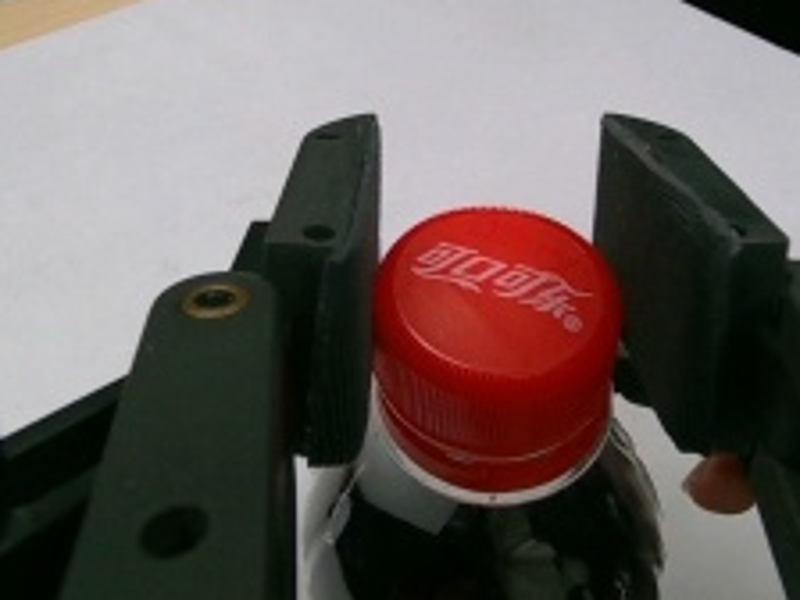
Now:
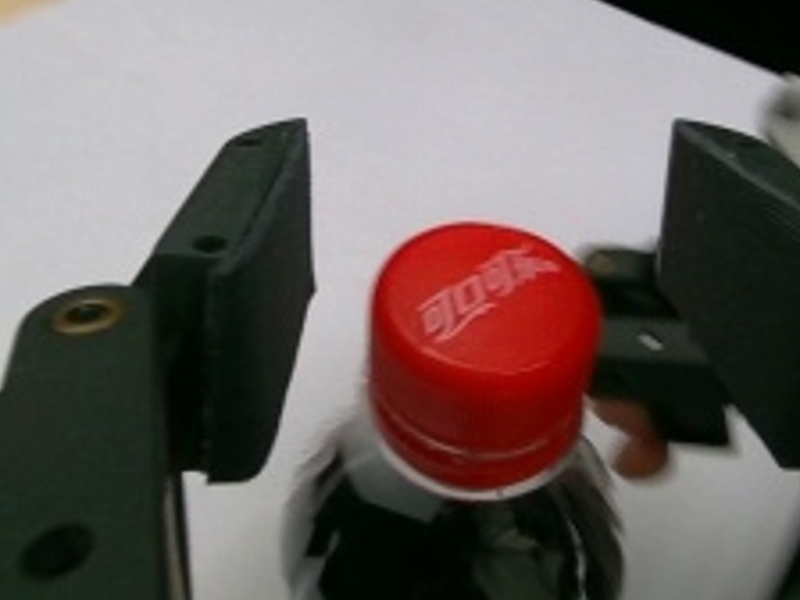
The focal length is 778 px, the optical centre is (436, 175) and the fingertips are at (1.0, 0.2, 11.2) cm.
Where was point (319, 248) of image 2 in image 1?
[385, 238]
